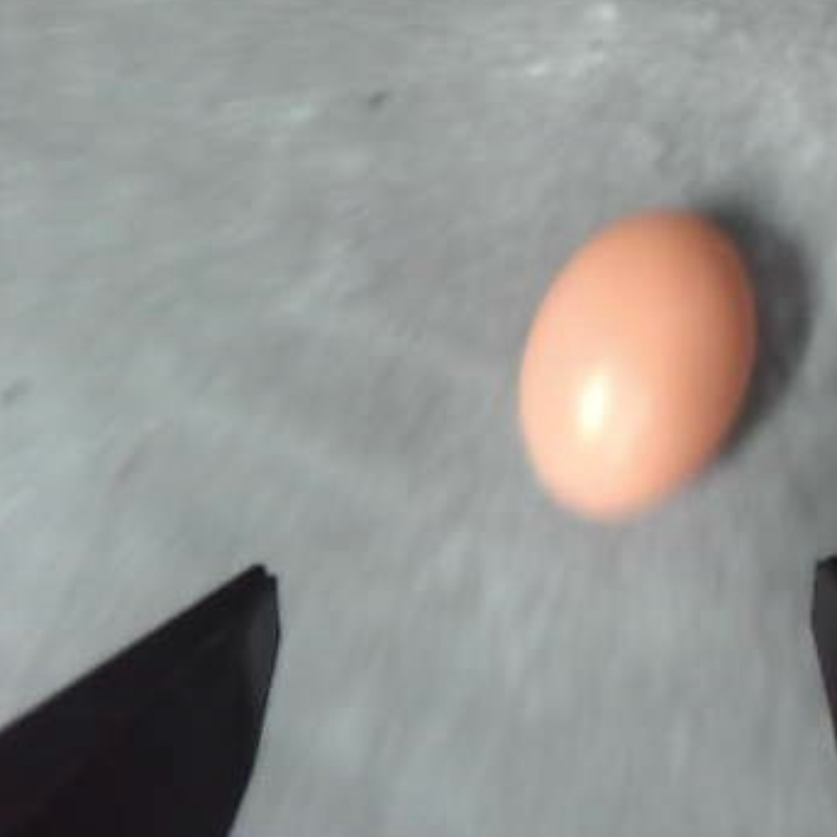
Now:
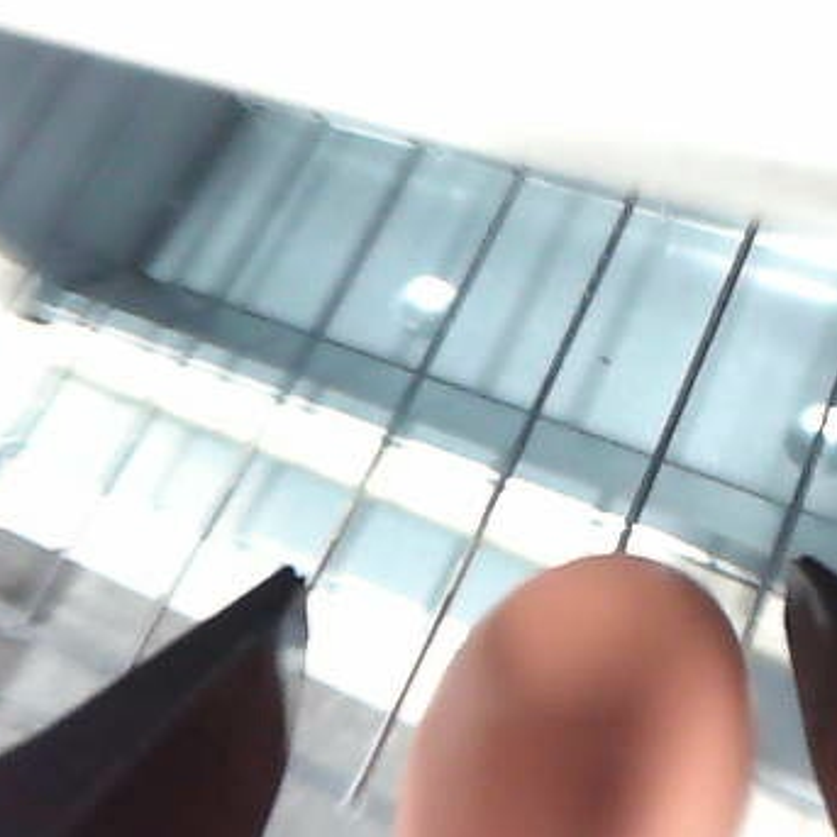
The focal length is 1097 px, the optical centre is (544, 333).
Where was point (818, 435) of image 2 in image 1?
out of view
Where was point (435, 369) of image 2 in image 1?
out of view
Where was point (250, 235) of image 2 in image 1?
out of view
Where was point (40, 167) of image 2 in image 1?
out of view
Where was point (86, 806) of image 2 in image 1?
on the gripper
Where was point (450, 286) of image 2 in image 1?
out of view
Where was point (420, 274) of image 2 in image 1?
out of view
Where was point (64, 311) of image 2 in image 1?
out of view
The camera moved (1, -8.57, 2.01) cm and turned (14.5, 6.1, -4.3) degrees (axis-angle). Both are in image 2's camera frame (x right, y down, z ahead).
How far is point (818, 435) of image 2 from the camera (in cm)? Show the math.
In image 1: out of view, so can't triangulate
Estimated depth ~ 23.6 cm
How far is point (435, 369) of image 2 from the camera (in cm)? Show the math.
In image 1: out of view, so can't triangulate
Estimated depth ~ 26.5 cm
